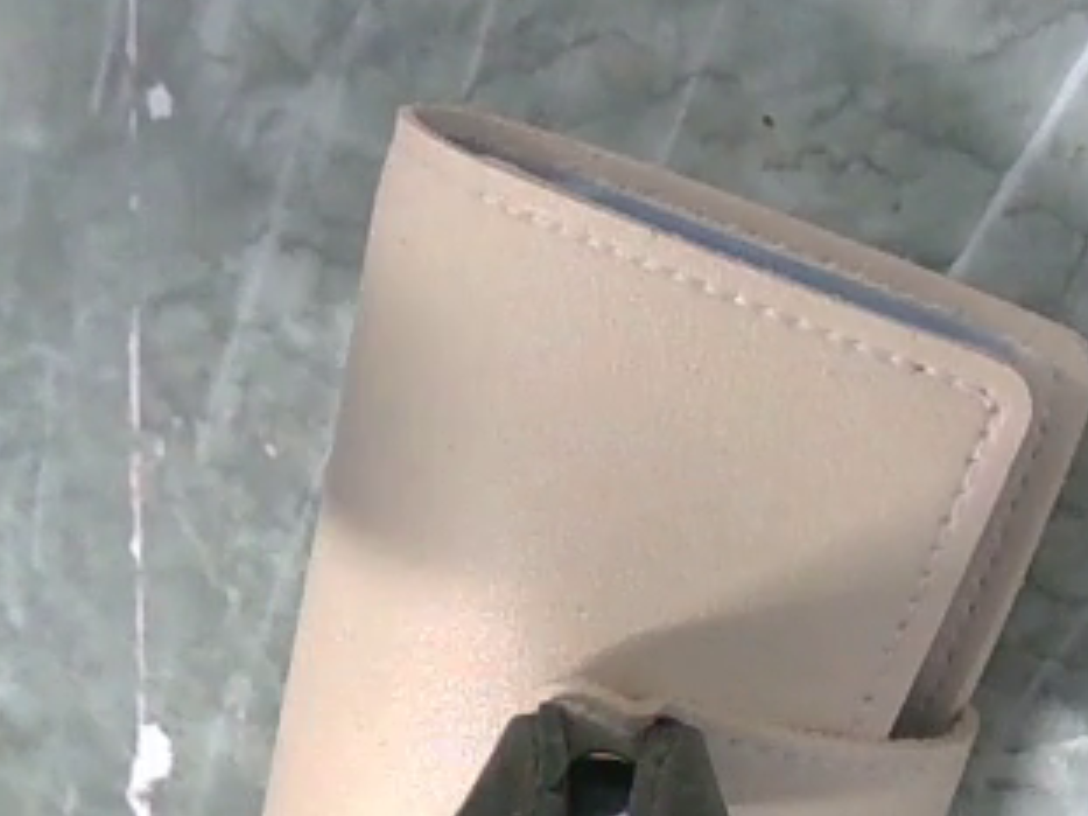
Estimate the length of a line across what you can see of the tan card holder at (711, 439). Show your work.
True size: about 7.6 cm
Opposite edges: (318, 531), (989, 656)
Apparent size = sqrt((989 - 318)^2 + (656 - 531)^2) = 683 px
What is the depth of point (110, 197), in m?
0.269
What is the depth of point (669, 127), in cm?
17.8
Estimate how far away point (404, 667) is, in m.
0.167
